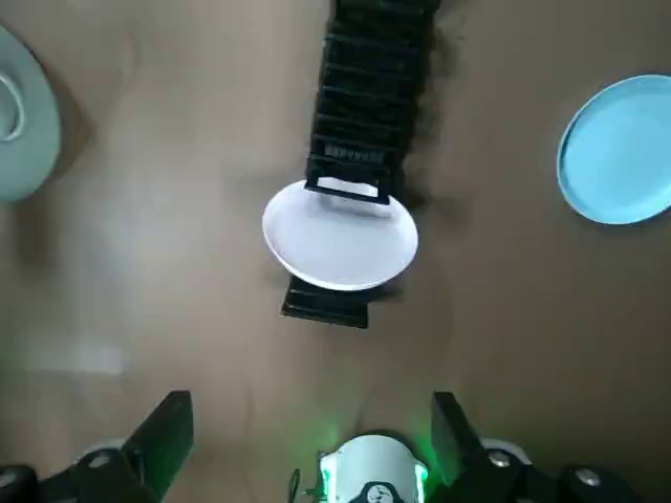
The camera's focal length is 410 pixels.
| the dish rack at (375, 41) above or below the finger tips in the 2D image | above |
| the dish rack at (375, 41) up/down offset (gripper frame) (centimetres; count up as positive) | 26 |
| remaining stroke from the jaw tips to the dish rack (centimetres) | 35 |
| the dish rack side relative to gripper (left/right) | right |
